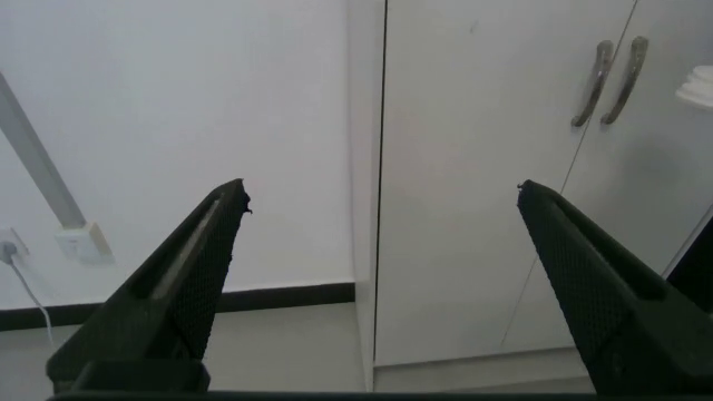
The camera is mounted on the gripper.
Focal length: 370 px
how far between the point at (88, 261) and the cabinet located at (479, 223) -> The estimated distance from the cabinet located at (479, 223) to the point at (88, 261) is 70.1 cm.
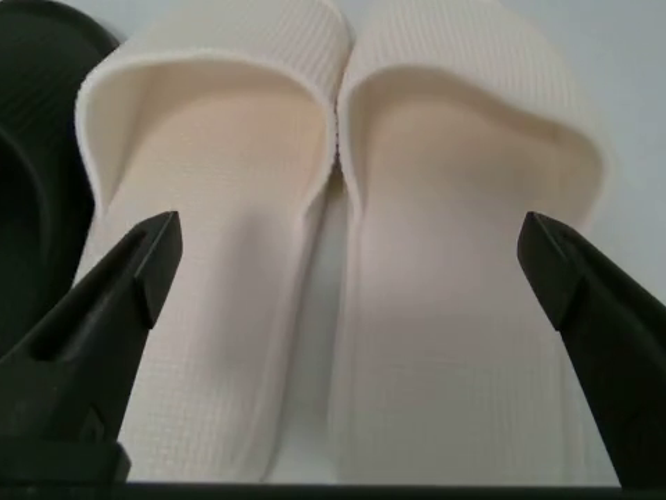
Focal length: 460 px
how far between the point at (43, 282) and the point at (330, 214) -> The estimated distance from the point at (330, 214) to the point at (43, 282) is 11.7 cm.
